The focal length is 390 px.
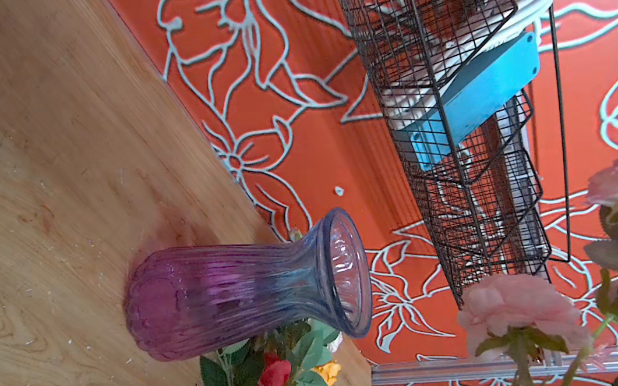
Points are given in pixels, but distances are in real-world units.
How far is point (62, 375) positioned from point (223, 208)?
0.30m

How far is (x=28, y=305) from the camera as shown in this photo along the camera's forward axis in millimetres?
294

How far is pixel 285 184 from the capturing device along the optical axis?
647 mm

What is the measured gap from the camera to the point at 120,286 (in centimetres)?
37.4

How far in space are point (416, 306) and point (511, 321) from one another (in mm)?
608

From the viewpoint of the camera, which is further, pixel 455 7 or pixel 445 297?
pixel 445 297

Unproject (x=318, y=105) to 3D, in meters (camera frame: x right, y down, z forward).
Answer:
(0.013, -0.114, 0.547)

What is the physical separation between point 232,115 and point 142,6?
17.3 centimetres

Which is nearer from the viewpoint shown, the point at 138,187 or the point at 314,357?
the point at 138,187

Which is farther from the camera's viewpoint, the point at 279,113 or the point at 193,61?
the point at 279,113

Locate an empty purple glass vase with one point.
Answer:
[230, 298]

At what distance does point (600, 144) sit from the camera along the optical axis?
0.54 m

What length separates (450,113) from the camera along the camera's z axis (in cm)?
38.9

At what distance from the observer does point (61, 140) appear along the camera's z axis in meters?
0.35

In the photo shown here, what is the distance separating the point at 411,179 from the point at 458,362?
0.70 meters

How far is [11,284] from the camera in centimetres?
28.6

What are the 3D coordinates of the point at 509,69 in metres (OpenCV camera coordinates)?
(0.197, -0.114, 0.399)

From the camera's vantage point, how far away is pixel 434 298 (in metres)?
0.82
